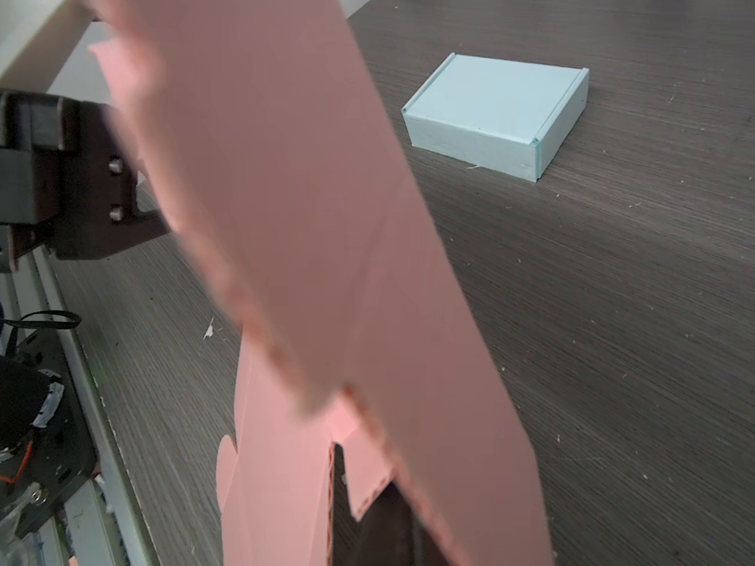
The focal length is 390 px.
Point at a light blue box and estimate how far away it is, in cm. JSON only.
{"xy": [493, 113], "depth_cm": 36.5}
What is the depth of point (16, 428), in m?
0.320
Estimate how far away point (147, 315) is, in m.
0.397
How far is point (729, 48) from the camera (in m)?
0.389
